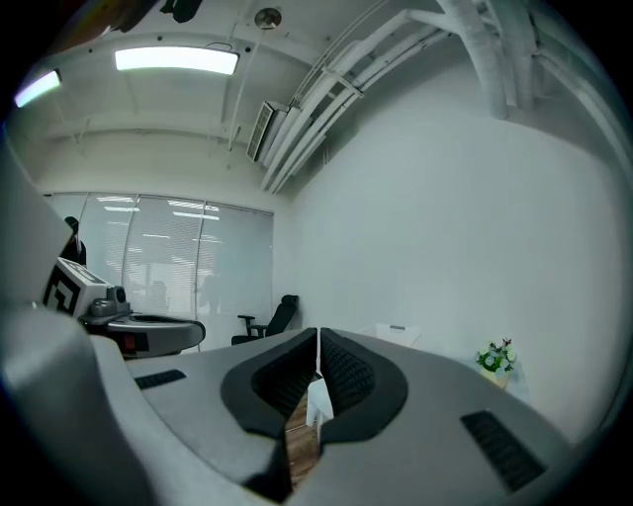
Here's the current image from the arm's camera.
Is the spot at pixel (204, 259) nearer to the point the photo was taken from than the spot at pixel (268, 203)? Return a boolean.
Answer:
true
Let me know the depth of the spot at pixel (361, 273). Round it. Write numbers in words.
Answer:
one hundred twenty centimetres
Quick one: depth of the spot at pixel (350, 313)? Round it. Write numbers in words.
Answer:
one hundred twenty-five centimetres
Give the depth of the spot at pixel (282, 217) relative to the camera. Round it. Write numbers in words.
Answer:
two hundred fifty-five centimetres
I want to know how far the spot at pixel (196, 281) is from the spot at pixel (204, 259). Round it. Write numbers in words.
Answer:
thirty-two centimetres
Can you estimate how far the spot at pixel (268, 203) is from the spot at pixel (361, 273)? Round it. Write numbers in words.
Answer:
two hundred four centimetres
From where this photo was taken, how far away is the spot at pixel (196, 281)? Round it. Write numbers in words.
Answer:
one hundred seventy-one centimetres
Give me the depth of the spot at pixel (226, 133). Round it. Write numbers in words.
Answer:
one hundred seventy-eight centimetres
